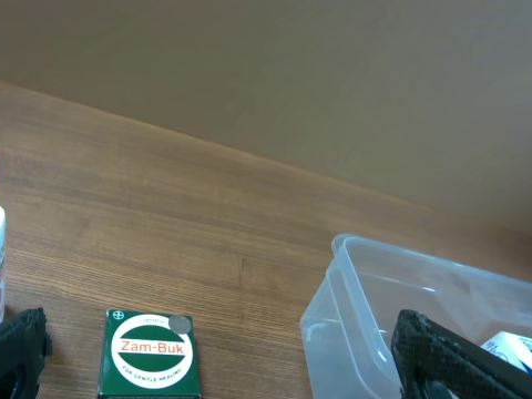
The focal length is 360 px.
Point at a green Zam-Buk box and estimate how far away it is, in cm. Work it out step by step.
Location: (149, 356)
Edges: (102, 354), (196, 354)
Size in the image = 196 - 102 = 94 px
Actual size ≈ 6.3 cm
Depth = focal length * actual size / size in the image = 360 * 6.3 / 94 = 24.1 cm
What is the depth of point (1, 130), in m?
0.452
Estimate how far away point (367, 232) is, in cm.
53.1
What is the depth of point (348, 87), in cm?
56.4
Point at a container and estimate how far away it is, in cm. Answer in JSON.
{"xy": [385, 278], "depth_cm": 31.8}
